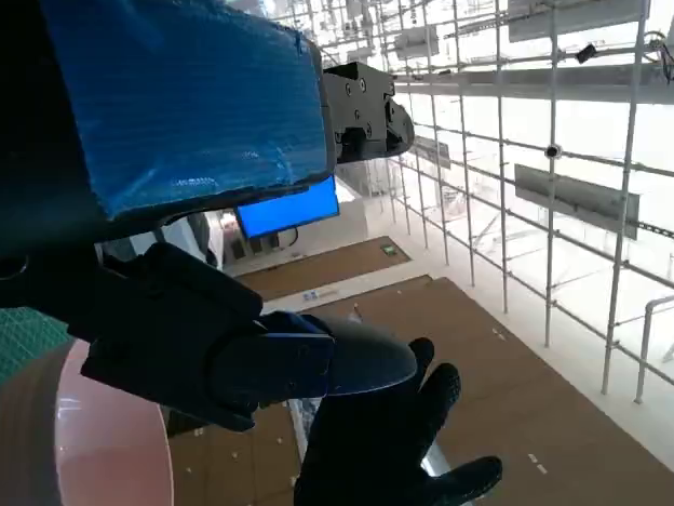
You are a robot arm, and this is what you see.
Is the camera more than 5 metres away from the surface at [639, 354]?
A: Yes
B: No
B
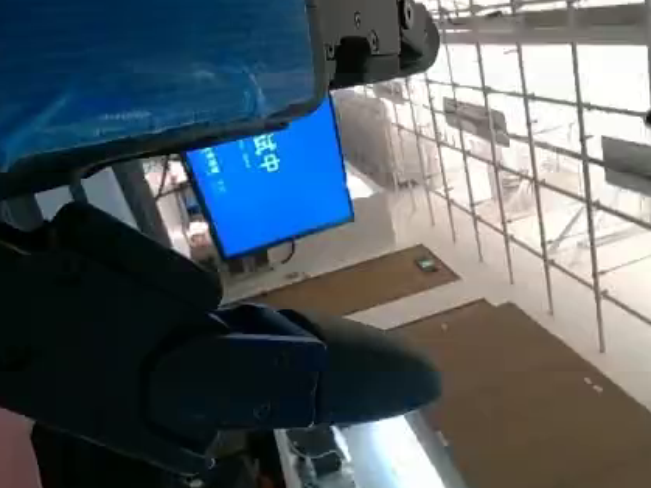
Is the camera more than 4 metres away from the surface at [595, 460]?
A: Yes
B: No
B
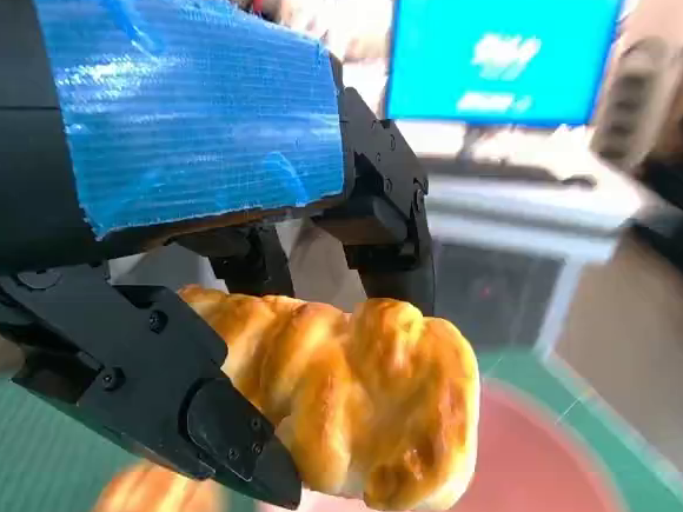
Is the camera more than 0.55 metres away from the surface at [144, 507]?
A: Yes
B: No
B
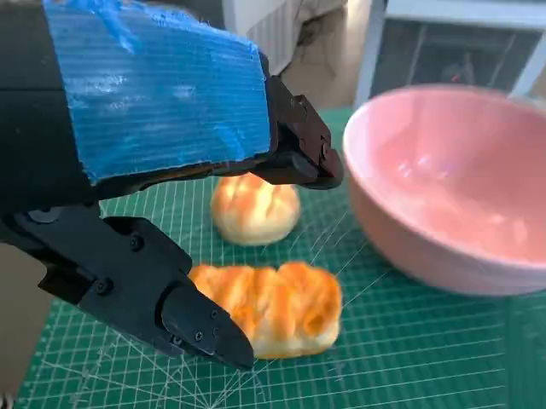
Is the camera more than 0.14 metres away from the surface at [199, 232]?
A: No
B: Yes
B
